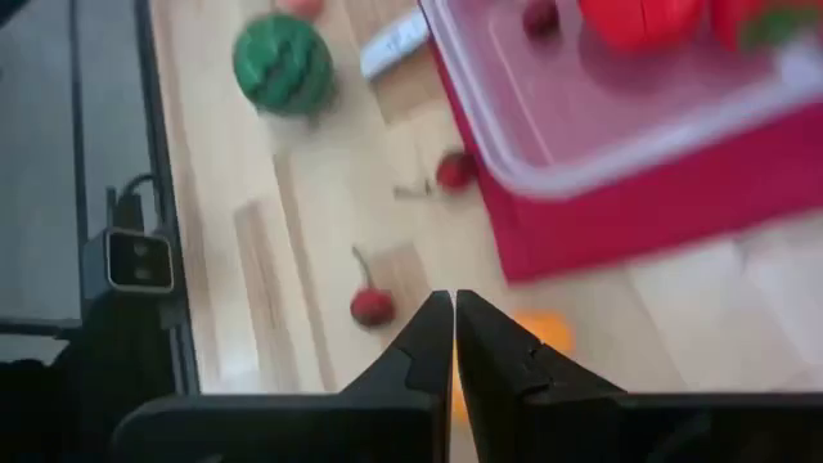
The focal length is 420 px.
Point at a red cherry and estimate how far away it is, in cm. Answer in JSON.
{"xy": [373, 304], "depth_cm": 22.1}
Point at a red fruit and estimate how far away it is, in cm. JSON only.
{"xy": [544, 27], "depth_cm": 22.0}
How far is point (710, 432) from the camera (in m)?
0.04
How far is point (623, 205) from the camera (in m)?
0.19
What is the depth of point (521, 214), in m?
0.20
